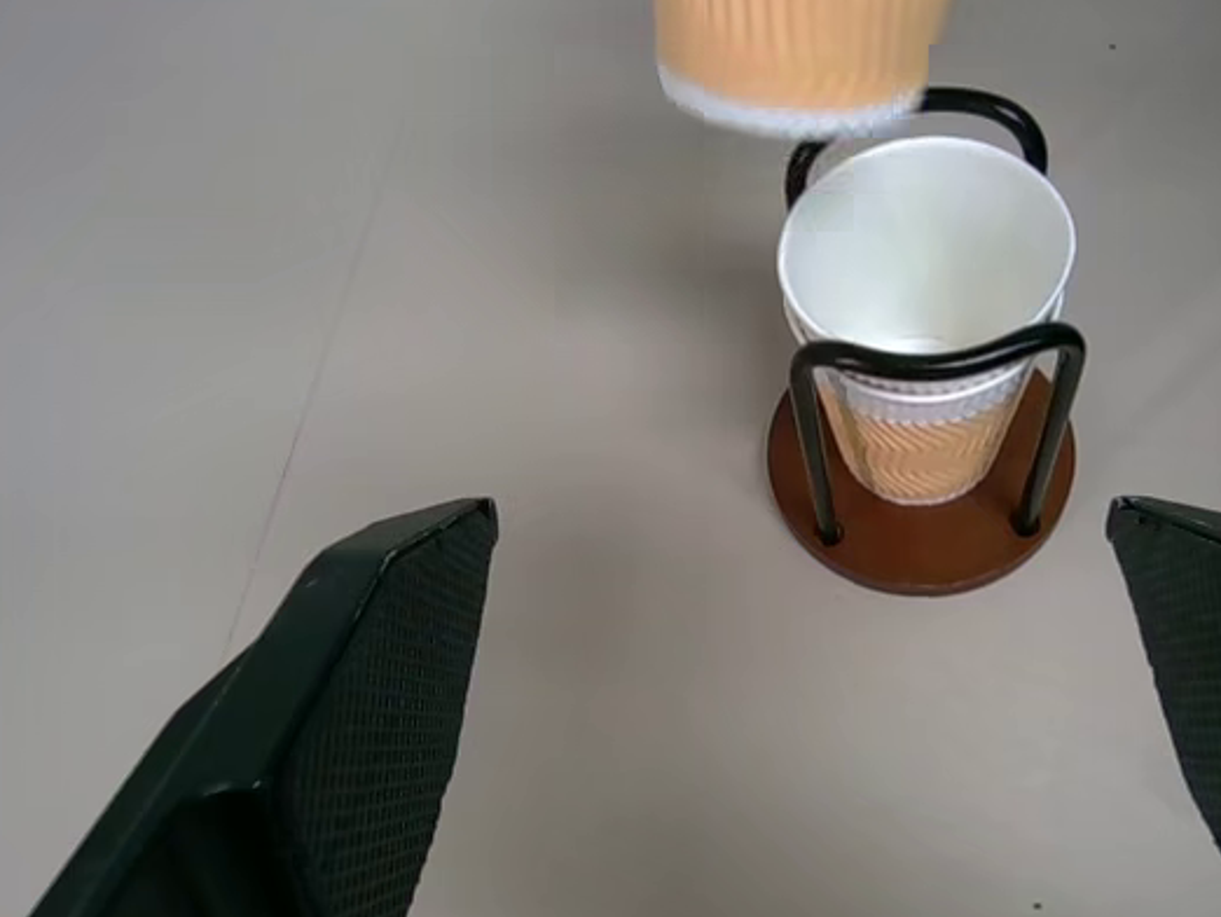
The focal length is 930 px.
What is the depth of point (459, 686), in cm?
9.2
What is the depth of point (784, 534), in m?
0.321
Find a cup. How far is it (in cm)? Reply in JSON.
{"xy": [801, 5], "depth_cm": 16.5}
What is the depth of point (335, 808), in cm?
6.5
